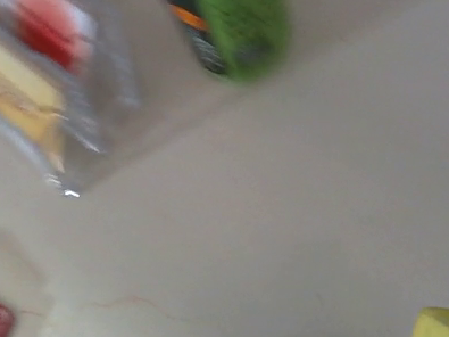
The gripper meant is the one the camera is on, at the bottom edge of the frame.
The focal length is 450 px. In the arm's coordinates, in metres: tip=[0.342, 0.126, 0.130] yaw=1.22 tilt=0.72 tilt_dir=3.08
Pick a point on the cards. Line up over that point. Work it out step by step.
Cards: at (24, 68)
Spot straight below the gripper: (247, 299)
Offset right in the image ~ -0.093 m
Offset up in the image ~ 0.101 m
Image right, in the arm's axes = (cos(yaw), sin(yaw)) = (cos(1.22), sin(1.22)) = (0.344, 0.939)
Image up, in the arm's axes = (-sin(yaw), cos(yaw)) = (-0.939, 0.344)
Move = offset right * image right + offset up * image up = -0.093 * (0.344, 0.939) + 0.101 * (-0.939, 0.344) = (-0.127, -0.053) m
Goal = tip + move = (0.342, 0.126) + (-0.127, -0.053) = (0.215, 0.073) m
Length of the move = sqrt((-0.127)**2 + (-0.053)**2) = 0.138 m
Lined up already (within 0.02 m)? 0.138 >= 0.02, so no
